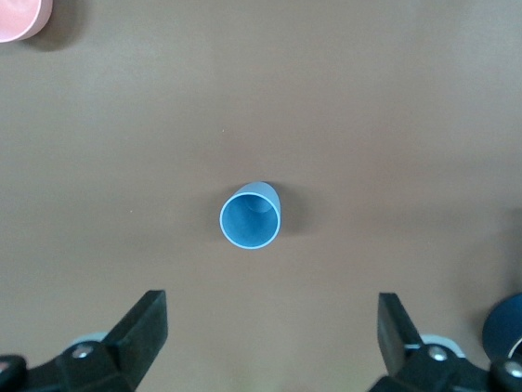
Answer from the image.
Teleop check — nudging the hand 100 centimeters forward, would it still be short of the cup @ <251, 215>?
No
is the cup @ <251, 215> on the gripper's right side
No
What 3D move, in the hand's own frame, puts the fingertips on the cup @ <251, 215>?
Left by 6.1 centimeters, down by 5.6 centimeters and forward by 39.7 centimeters
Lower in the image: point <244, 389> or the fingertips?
Point <244, 389>
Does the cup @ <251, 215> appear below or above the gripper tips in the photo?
Above
